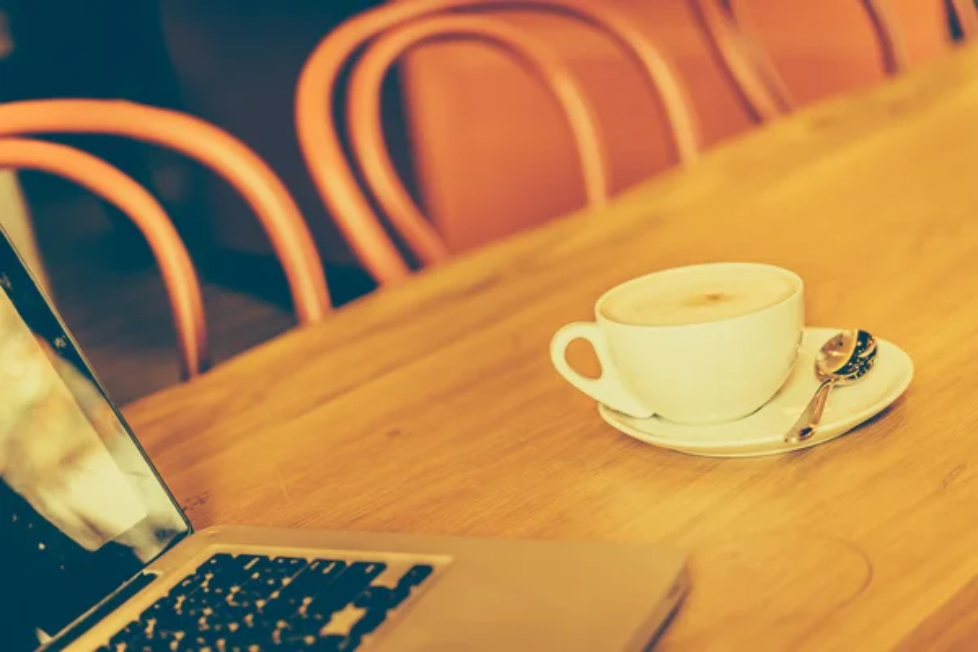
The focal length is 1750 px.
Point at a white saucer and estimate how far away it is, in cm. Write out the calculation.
Pixel: (784, 409)
Edge pixels: (612, 426), (911, 374)
Span in pixels = √((911 - 612)² + (426 - 374)²) = 303 px
Real span ≈ 14.8 cm
Distance from the camera = focal length × real span / span in pixels = 1750 × 14.8 / 303 = 85.5 cm
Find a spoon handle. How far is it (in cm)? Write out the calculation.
Pixel: (810, 414)
Edge pixels: (792, 442), (833, 378)
Span in pixels = √((833 - 792)² + (442 - 378)²) = 76 px
Real span ≈ 3.6 cm
Distance from the camera = focal length × real span / span in pixels = 1750 × 3.6 / 76 = 82.9 cm
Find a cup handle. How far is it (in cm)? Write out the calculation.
Pixel: (608, 372)
Edge pixels: (559, 330), (638, 418)
Span in pixels = √((638 - 559)² + (418 - 330)²) = 118 px
Real span ≈ 5.9 cm
Distance from the camera = focal length × real span / span in pixels = 1750 × 5.9 / 118 = 87.5 cm
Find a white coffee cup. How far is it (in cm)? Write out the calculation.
Pixel: (691, 341)
Edge pixels: (558, 370), (802, 318)
Span in pixels = √((802 - 558)² + (370 - 318)²) = 249 px
Real span ≈ 12.1 cm
Distance from the camera = focal length × real span / span in pixels = 1750 × 12.1 / 249 = 85.0 cm
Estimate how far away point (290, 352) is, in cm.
111.9
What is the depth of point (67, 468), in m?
0.85
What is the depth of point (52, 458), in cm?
84.8
